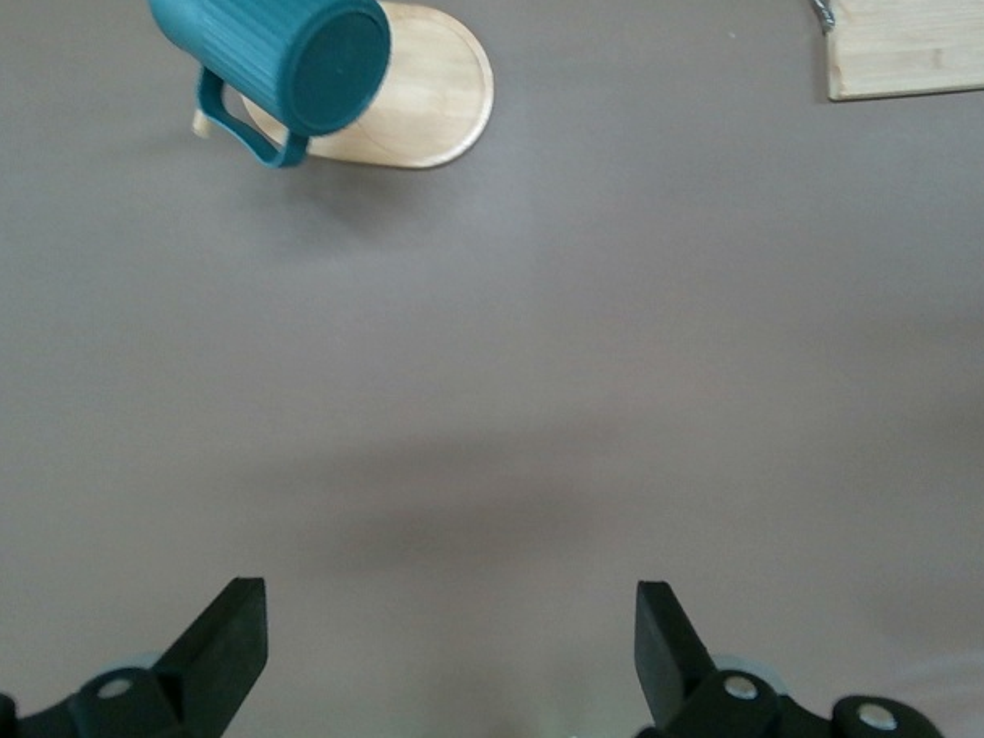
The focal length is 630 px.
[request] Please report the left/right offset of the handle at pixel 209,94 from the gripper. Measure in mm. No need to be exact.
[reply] 172 mm to the left
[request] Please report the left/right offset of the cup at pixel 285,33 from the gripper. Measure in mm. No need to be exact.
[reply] 93 mm to the left
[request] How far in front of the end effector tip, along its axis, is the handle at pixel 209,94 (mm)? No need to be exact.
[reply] around 252 mm
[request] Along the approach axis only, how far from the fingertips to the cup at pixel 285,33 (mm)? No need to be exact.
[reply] around 163 mm
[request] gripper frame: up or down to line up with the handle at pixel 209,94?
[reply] up
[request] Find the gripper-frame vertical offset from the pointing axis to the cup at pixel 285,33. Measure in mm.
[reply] 209 mm up
